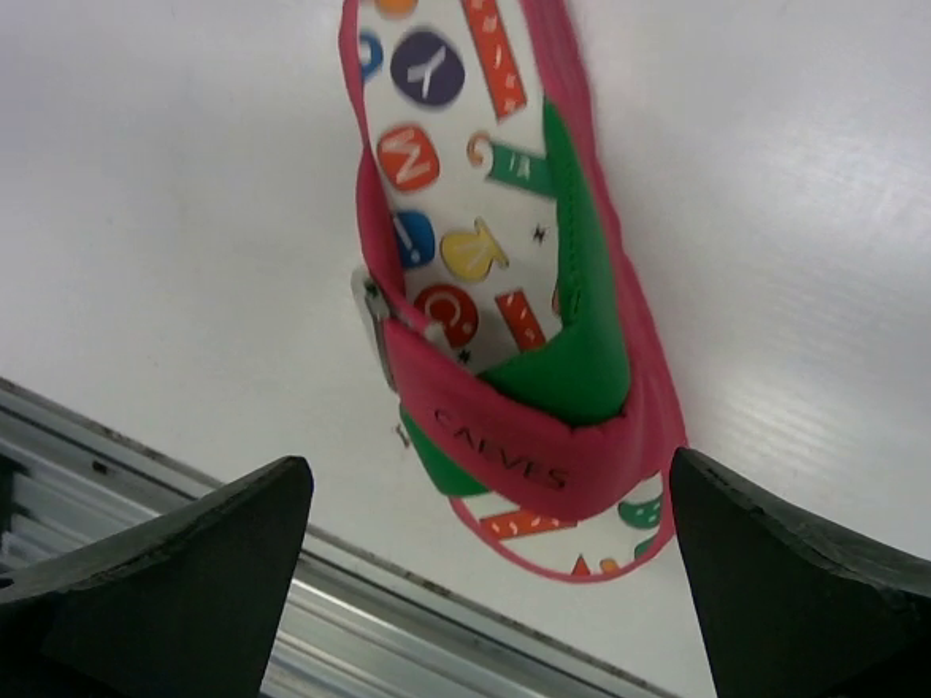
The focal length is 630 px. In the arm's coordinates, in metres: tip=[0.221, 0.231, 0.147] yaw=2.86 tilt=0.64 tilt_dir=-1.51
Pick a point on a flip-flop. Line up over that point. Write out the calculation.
Flip-flop: pixel (498, 292)
Where the gripper would land: (527, 411)
Offset right in the image ≈ -0.019 m
Offset up in the image ≈ 0.030 m
Image right, in the arm's axes = (cos(yaw), sin(yaw)) = (cos(2.86), sin(2.86)) = (-0.961, 0.278)
Image up, in the arm's axes = (-sin(yaw), cos(yaw)) = (-0.278, -0.961)
Move = offset right · image right + offset up · image up = -0.019 · (-0.961, 0.278) + 0.030 · (-0.278, -0.961) = (0.010, -0.034) m
Target = tip + move = (0.221, 0.231) + (0.010, -0.034) = (0.231, 0.197) m
Length of the move = √(0.010² + (-0.034)²) = 0.035 m
Lined up before the move (within 0.02 m)? 0.035 ≥ 0.02, so no
